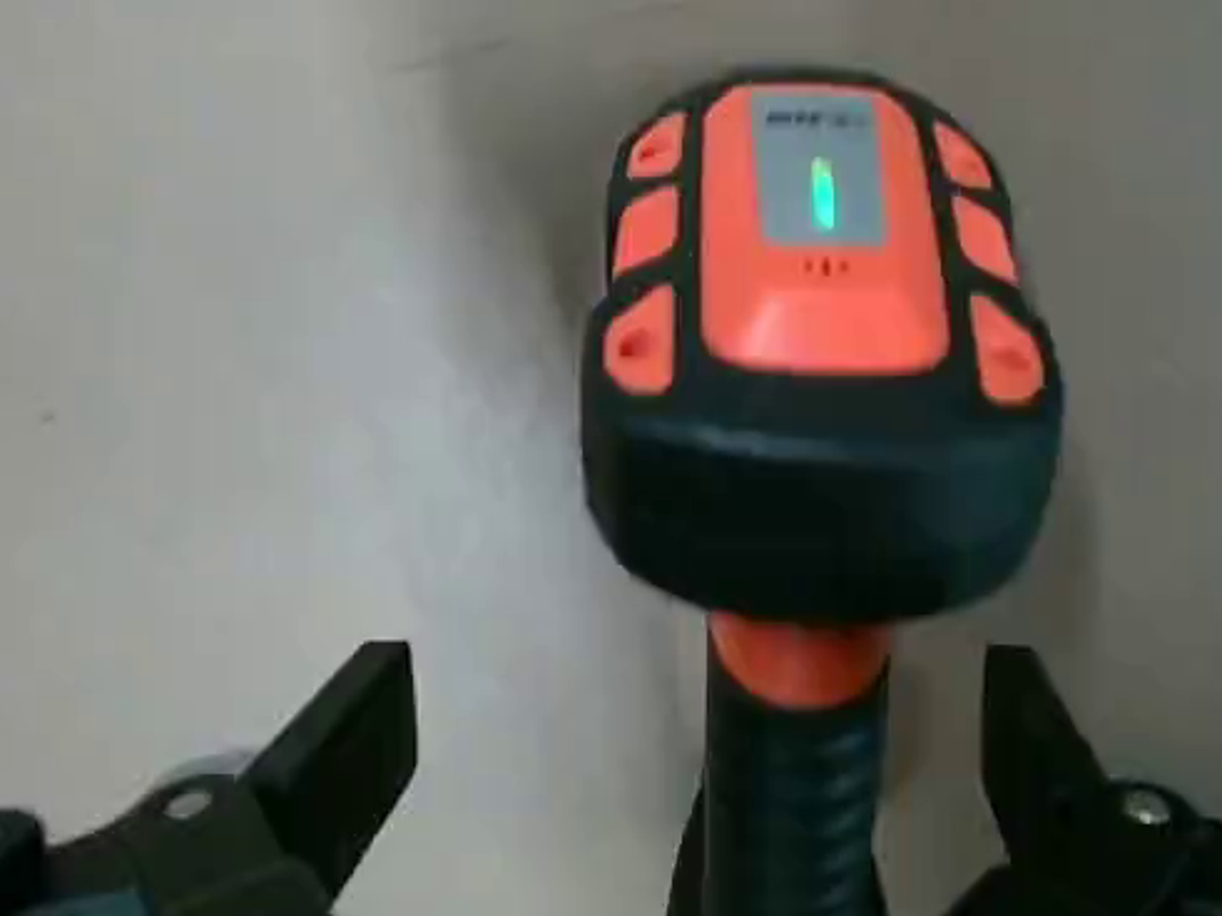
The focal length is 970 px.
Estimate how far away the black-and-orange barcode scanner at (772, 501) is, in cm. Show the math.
Actual size: about 6.0 cm
Edge pixels: (588, 501), (1044, 501)
Apparent size = 1044 - 588 = 456 px
Distance = focal length * actual size / apparent size = 970 * 6.0 / 456 = 12.8 cm
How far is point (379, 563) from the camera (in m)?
0.23
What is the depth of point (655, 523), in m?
0.12
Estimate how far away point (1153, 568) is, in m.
0.23
